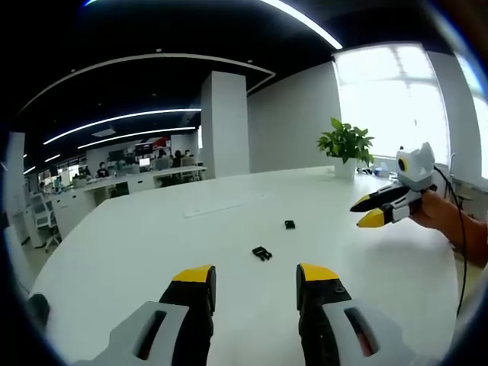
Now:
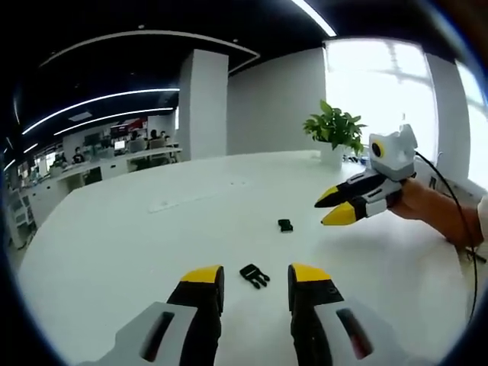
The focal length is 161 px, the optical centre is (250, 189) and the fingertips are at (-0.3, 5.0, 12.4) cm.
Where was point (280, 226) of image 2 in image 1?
[286, 226]
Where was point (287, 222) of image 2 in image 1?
[291, 222]
